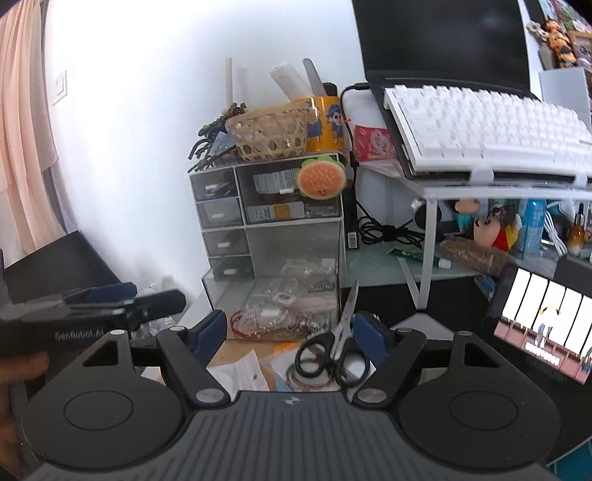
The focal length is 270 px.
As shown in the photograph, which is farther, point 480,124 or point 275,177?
point 275,177

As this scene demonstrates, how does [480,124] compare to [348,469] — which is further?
[480,124]

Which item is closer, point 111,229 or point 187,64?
point 187,64

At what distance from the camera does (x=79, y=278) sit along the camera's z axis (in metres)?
0.60

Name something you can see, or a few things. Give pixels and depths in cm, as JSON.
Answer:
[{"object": "drawer", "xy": [281, 296], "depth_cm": 32.8}]

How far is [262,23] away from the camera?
39.9 centimetres

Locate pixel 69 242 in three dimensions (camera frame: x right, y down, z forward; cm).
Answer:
(-65.7, -2.0, 61.4)

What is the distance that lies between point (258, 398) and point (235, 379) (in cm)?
22.2

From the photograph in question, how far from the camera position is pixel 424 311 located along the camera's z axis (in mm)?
304

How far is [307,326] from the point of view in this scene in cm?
29.5

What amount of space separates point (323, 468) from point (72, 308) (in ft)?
0.57

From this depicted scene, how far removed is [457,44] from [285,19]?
0.32 metres

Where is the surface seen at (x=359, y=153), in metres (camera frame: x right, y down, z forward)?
(0.091, -0.131, 0.352)

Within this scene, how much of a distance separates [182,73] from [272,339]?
1.781 feet

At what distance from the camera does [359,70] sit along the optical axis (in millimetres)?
413

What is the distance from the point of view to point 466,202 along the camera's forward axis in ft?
1.39

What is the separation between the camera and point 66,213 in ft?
2.15

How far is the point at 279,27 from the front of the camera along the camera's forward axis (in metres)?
0.40
